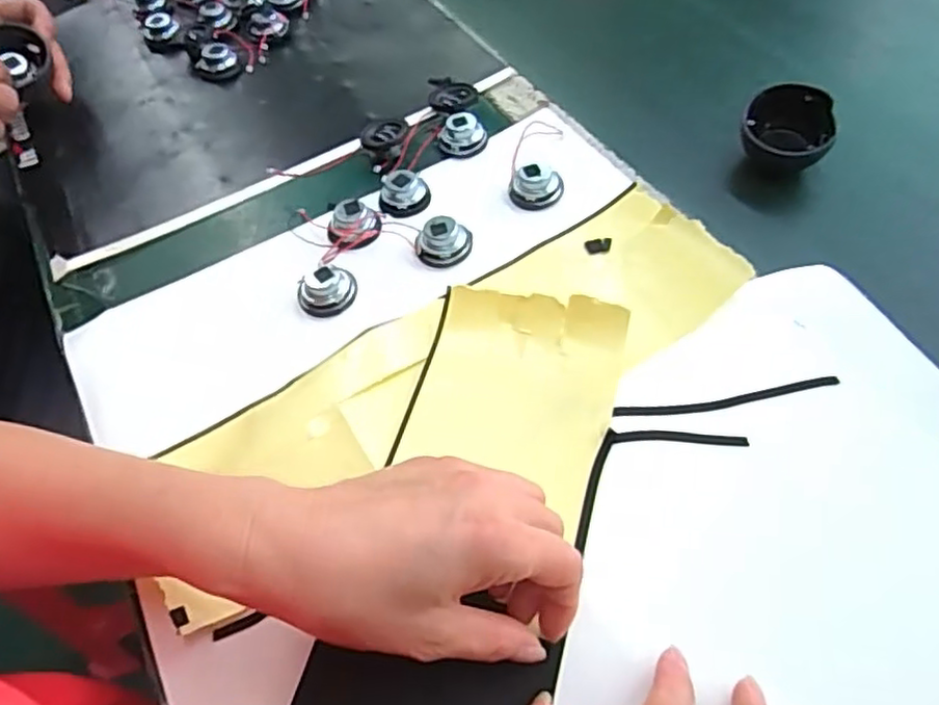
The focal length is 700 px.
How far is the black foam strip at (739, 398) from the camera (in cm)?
37.1
